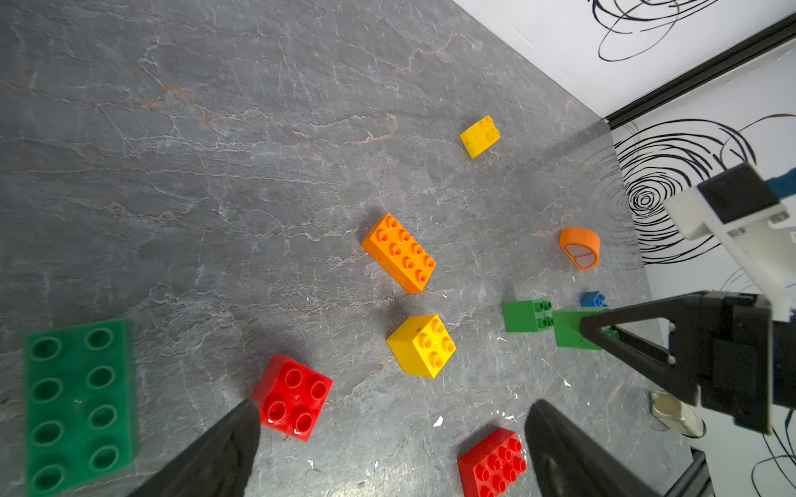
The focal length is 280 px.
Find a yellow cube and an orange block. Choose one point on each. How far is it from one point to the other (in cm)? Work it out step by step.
Yellow cube: at (421, 344), depth: about 20.0 cm
Orange block: at (388, 242), depth: about 23.0 cm
Offset across the image: about 7.4 cm
Depth offset = 23.0 - 20.0 = 3.0 cm
Distance = sqrt(offset across the image^2 + depth offset^2) = sqrt(7.4^2 + 3.0^2) = 8.0 cm
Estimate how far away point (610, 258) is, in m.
0.53
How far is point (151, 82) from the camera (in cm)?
17.9
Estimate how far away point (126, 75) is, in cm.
17.2
